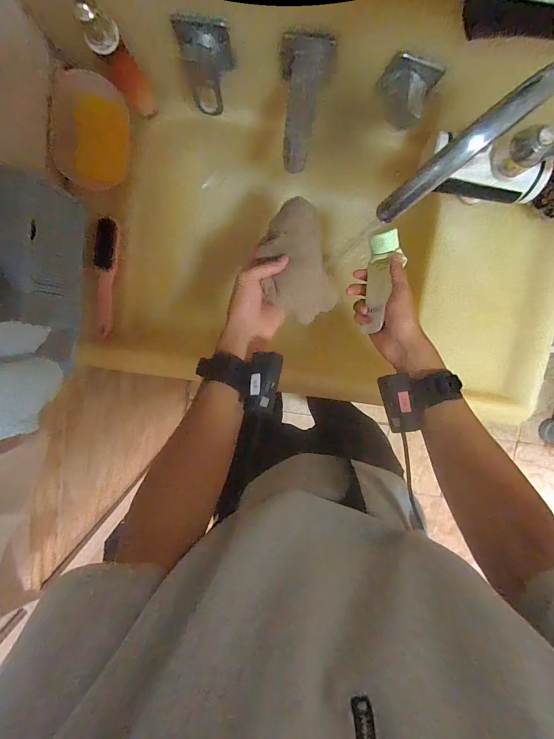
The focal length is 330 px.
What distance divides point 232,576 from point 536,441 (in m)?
1.62

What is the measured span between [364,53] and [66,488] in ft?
2.89

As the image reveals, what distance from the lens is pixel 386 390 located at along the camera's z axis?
0.40 meters

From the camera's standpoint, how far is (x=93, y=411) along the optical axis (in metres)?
0.66

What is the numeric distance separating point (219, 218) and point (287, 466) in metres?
0.47

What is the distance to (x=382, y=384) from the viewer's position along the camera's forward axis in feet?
1.32

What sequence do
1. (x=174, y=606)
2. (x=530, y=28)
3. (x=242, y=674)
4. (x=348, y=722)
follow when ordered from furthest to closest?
(x=530, y=28)
(x=174, y=606)
(x=242, y=674)
(x=348, y=722)

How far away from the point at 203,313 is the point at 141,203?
20.9 centimetres

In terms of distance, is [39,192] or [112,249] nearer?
[39,192]

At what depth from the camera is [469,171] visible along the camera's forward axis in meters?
0.44

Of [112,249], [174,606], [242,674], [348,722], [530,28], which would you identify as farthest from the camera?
[112,249]

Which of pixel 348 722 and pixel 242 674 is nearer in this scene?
pixel 348 722

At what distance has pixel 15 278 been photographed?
14.94 inches

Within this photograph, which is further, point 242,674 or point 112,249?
point 112,249

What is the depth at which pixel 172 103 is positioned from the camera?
50.1cm

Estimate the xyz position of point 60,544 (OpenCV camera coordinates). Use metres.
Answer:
(-0.403, 0.325, 0.616)

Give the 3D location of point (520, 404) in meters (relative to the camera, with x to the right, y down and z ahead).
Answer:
(0.414, 0.059, 0.559)

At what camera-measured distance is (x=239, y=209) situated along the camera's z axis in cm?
63.1

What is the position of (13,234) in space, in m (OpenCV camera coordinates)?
(-0.295, -0.152, 0.369)

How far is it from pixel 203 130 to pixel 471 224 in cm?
46.2

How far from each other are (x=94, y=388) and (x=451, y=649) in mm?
653

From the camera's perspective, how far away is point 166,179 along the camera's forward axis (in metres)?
0.54

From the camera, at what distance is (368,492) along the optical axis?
43.1cm
